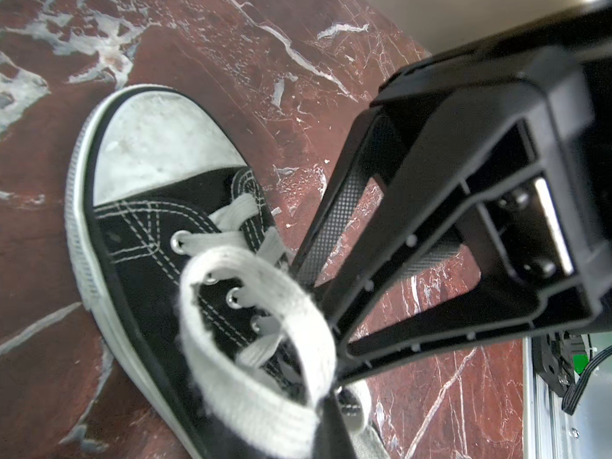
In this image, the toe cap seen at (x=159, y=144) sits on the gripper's left.
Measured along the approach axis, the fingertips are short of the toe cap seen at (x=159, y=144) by 0.068 m.
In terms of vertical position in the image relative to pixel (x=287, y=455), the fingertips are further up.
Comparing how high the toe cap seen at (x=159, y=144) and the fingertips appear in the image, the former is higher.
